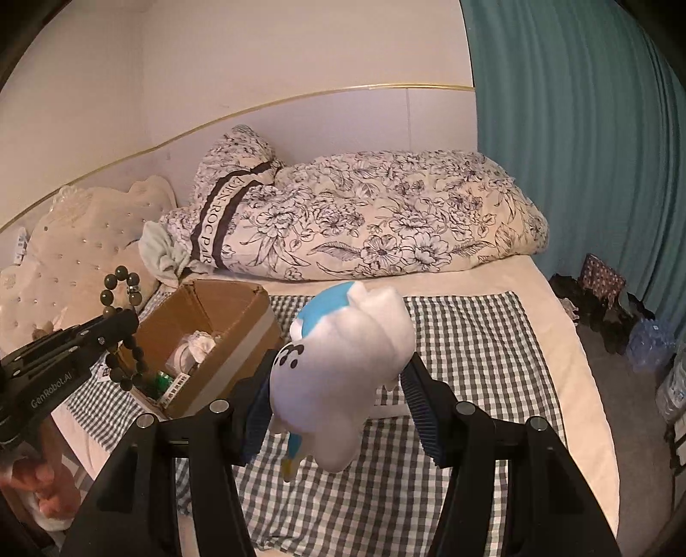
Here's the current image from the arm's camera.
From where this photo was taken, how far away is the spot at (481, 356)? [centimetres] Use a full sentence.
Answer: In this image, the depth of the spot at (481, 356) is roughly 42.5 centimetres.
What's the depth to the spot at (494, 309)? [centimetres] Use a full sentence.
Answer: From the viewpoint of this photo, the spot at (494, 309) is 50.7 centimetres away.
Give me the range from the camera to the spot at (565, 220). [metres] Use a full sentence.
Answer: Seen from the camera, the spot at (565, 220) lies at a depth of 1.111 metres.
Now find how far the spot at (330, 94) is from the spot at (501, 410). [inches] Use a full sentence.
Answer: A straight line from the spot at (501, 410) to the spot at (330, 94) would be 54.5 inches long.
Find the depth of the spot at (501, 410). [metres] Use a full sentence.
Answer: The distance from the camera to the spot at (501, 410) is 0.327 metres.
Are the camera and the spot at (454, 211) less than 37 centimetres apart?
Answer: nope
